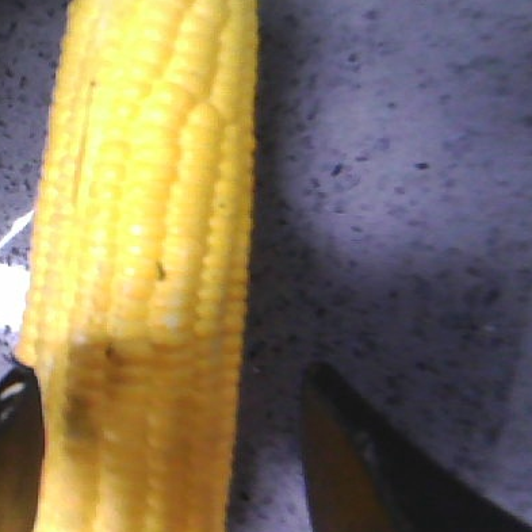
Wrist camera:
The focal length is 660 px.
Cam view up-or-down from the gripper axis for the corn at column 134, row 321	up
remaining gripper advance to the corn (mm)	11
